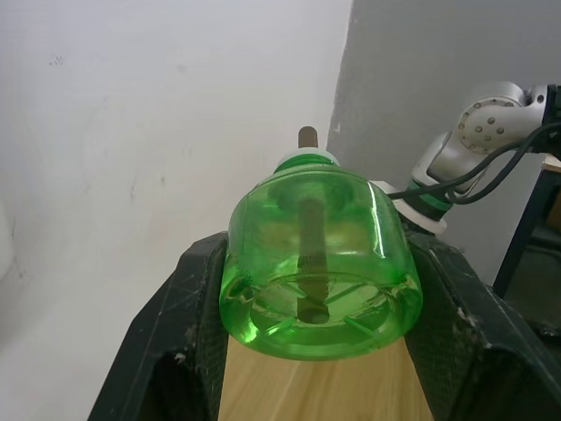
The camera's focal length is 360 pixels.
The surface at (181, 295) has a depth from the camera of 3 inches.
The surface at (266, 218) has a depth from the camera of 3 inches.
From the surface at (181, 295) to the surface at (266, 218) it is 1 inch.
The estimated depth of the surface at (65, 289) from the camera is 8 inches.
As the crow flies, the surface at (268, 61) to the surface at (246, 303) is 14 inches.
The estimated depth of the surface at (367, 397) from the camera is 12 inches.
Comparing the surface at (176, 179) with the surface at (268, 61), the nearer to the camera is the surface at (176, 179).
Measured from the camera, the surface at (246, 303) is 3 inches away.
